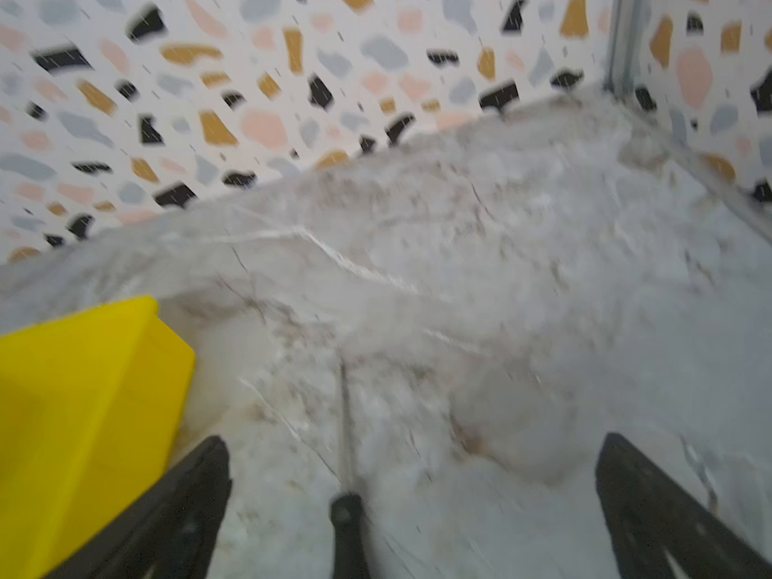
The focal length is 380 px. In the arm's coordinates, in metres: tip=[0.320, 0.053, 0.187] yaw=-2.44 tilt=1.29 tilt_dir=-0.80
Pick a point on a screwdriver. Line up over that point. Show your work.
Screwdriver: pixel (345, 510)
Where the gripper would land: (485, 572)
Gap right in the image: about -0.078 m
Gap up in the image: about 0.028 m
Image right, in the arm's axes = (cos(yaw), sin(yaw)) = (cos(-2.44), sin(-2.44)) = (-0.764, -0.645)
Image up, in the arm's axes = (-sin(yaw), cos(yaw)) = (0.645, -0.764)
Move = gap right * image right + gap up * image up = -0.078 * (-0.764, -0.645) + 0.028 * (0.645, -0.764) = (0.078, 0.029) m
New position = tip + move = (0.320, 0.053) + (0.078, 0.029) = (0.398, 0.082) m
Distance to move = sqrt(0.078^2 + 0.029^2) = 0.083 m
Lined up already (within 0.02 m)? 0.083 >= 0.02, so no
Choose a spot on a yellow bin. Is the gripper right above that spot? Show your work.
Yellow bin: pixel (35, 444)
Where the gripper would land: (485, 572)
Gap right in the image: about -0.375 m
Gap up in the image: about 0.091 m
Image right, in the arm's axes = (cos(yaw), sin(yaw)) = (cos(-2.44), sin(-2.44)) = (-0.764, -0.645)
Image up, in the arm's axes = (-sin(yaw), cos(yaw)) = (0.645, -0.764)
Move = gap right * image right + gap up * image up = -0.375 * (-0.764, -0.645) + 0.091 * (0.645, -0.764) = (0.345, 0.172) m
New position = tip + move = (0.320, 0.053) + (0.345, 0.172) = (0.665, 0.225) m
Distance to move = sqrt(0.345^2 + 0.172^2) = 0.385 m
Lined up (within 0.02 m)? 0.385 >= 0.02, so no
